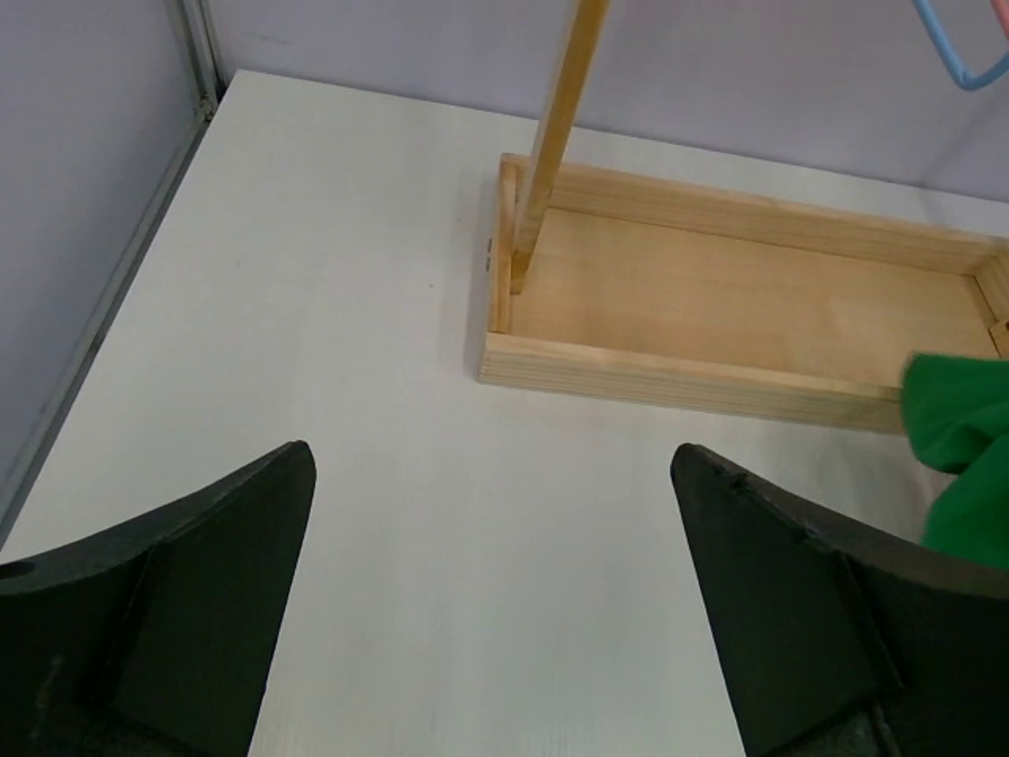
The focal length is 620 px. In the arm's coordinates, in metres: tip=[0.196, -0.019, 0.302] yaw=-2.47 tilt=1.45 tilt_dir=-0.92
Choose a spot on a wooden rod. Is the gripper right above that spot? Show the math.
Wooden rod: pixel (562, 119)
Where the gripper would land: (429, 664)
Error right in the picture ≈ 0.051 m
Error up in the picture ≈ 0.299 m
Picture right, in the arm's axes = (cos(yaw), sin(yaw)) = (cos(-2.47), sin(-2.47)) = (-0.783, -0.622)
Picture up, in the arm's axes = (-sin(yaw), cos(yaw)) = (0.622, -0.783)
Move = error right × picture right + error up × picture up = 0.051 × (-0.783, -0.622) + 0.299 × (0.622, -0.783) = (0.146, -0.266) m
Target = tip + move = (0.196, -0.019) + (0.146, -0.266) = (0.342, -0.285) m
Length of the move = √(0.146² + (-0.266)²) = 0.303 m
Lined up (within 0.02 m)? 0.303 ≥ 0.02, so no
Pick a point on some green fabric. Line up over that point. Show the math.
Green fabric: pixel (954, 401)
Where the gripper would land: (429, 664)
Error right in the picture ≈ 0.341 m
Error up in the picture ≈ 0.158 m
Picture right, in the arm's axes = (cos(yaw), sin(yaw)) = (cos(-2.47), sin(-2.47)) = (-0.783, -0.622)
Picture up, in the arm's axes = (-sin(yaw), cos(yaw)) = (0.622, -0.783)
Move = error right × picture right + error up × picture up = 0.341 × (-0.783, -0.622) + 0.158 × (0.622, -0.783) = (-0.169, -0.336) m
Target = tip + move = (0.196, -0.019) + (-0.169, -0.336) = (0.027, -0.355) m
Length of the move = √((-0.169)² + (-0.336)²) = 0.376 m
Lined up before the move (within 0.02 m)? 0.376 ≥ 0.02, so no
